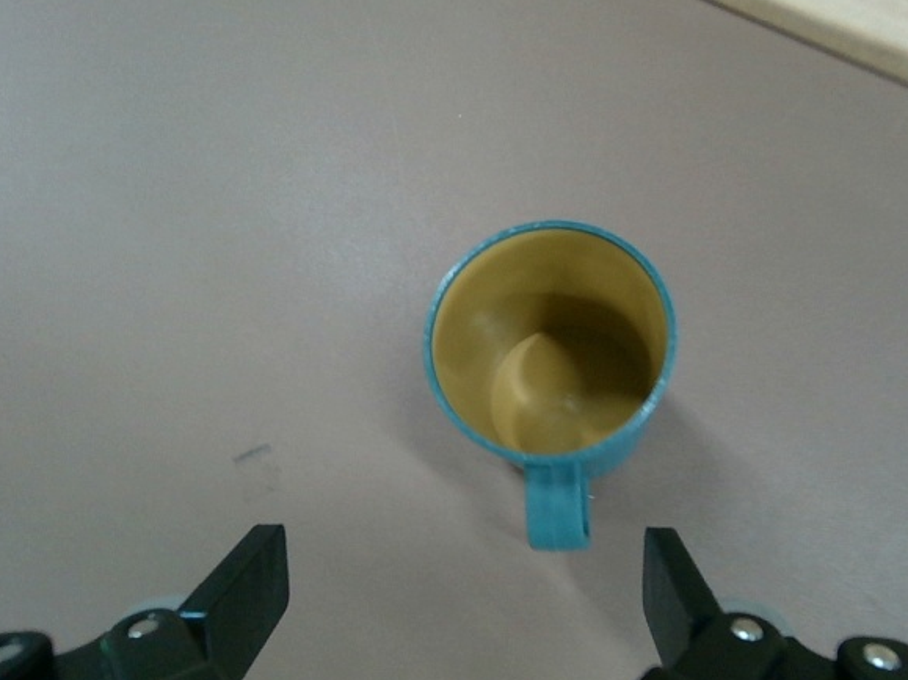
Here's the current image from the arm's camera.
The handle — how much sideways and how much up or down to line up? In meters, please. Return JSON. Use signs: + is right and up.
Answer: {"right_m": 0.027, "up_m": 0.010}
Relative to my fingertips, how far to the side is the cup? In meters, please. Return JSON. Count right as positive.
Answer: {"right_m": 0.032}
Tell me how much farther the gripper must advance to line up with the handle. In meters, please. Return JSON.
Answer: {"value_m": 0.029}
